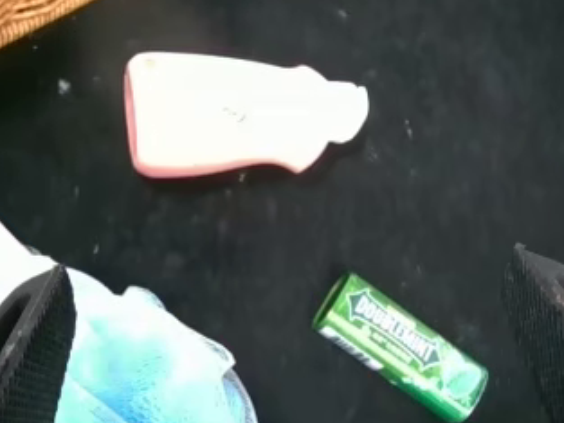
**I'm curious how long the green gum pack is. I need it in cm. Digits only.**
8.3

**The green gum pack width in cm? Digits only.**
2.9

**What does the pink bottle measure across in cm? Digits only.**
4.5

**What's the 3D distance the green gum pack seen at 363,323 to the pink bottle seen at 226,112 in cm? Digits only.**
11.0

